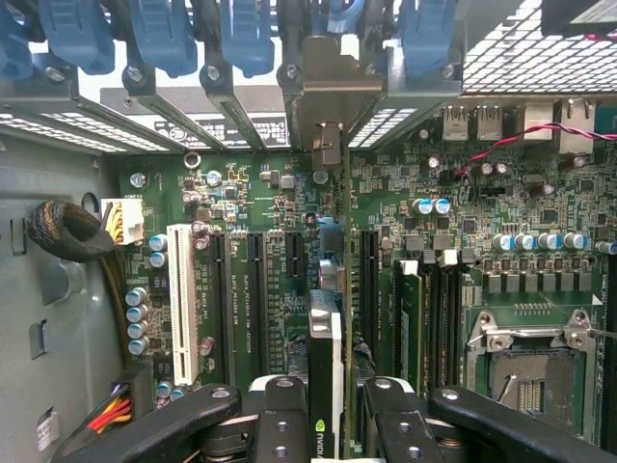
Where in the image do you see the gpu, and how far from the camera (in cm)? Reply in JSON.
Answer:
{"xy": [326, 348], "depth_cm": 12.9}

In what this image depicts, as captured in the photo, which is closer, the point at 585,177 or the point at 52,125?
the point at 52,125

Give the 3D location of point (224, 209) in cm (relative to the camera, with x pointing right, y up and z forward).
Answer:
(-4.6, 1.4, 20.9)

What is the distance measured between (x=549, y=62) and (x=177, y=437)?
16.4 centimetres

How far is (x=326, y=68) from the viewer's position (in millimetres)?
99

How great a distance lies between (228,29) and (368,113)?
0.054 meters

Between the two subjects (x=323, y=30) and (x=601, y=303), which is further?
(x=601, y=303)

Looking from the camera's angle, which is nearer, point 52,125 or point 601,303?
point 52,125

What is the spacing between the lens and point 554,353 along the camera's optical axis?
217 mm

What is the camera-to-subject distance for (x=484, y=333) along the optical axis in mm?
215

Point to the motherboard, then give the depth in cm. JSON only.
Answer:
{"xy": [288, 242], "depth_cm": 20.8}

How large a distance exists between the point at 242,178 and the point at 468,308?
147mm

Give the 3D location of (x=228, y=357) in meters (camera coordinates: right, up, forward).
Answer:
(-0.045, -0.069, 0.214)

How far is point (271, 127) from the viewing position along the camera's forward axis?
0.684ft

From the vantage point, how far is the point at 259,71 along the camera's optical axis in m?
0.095

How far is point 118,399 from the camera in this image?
188mm

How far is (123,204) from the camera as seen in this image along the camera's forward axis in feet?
0.619

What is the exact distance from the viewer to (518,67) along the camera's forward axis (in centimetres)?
13.9

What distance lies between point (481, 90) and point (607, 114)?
0.295 feet
